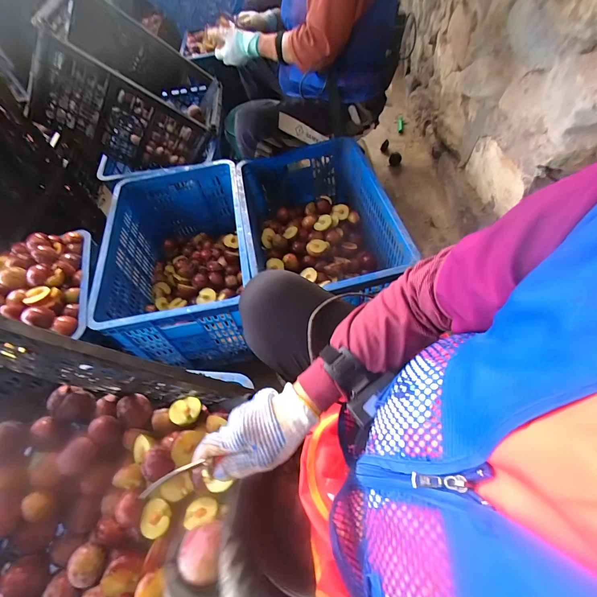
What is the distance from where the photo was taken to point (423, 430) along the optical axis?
0.825 feet

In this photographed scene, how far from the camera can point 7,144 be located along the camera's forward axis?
2.993 feet

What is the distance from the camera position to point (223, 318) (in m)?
0.762

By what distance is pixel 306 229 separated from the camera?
3.363 feet

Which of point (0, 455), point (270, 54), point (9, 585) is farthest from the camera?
point (270, 54)

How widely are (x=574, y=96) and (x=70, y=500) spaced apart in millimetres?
1204

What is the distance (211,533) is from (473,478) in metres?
0.245

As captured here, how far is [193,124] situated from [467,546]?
1160 mm

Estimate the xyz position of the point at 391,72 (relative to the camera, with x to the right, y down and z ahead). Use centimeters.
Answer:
(27.8, -67.8, 96.1)

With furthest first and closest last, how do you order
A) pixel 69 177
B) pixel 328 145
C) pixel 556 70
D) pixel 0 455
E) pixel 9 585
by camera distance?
pixel 69 177
pixel 328 145
pixel 556 70
pixel 0 455
pixel 9 585

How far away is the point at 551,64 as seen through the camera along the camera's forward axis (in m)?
0.708

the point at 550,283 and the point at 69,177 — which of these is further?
the point at 69,177

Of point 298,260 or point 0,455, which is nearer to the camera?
point 0,455

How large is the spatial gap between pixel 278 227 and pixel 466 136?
2.148 ft

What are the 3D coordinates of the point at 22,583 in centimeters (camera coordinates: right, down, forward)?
(-38.7, 40.0, 45.0)

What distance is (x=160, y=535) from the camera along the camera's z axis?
0.467m

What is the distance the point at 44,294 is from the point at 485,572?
0.861 m

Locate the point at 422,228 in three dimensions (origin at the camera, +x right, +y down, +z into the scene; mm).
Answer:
(462, -260, 1194)

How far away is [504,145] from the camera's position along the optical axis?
817 millimetres

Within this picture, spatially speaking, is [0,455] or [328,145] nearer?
[0,455]

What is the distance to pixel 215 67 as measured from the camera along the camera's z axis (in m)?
1.372

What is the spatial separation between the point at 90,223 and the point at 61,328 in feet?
2.441

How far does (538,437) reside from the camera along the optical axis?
158 mm
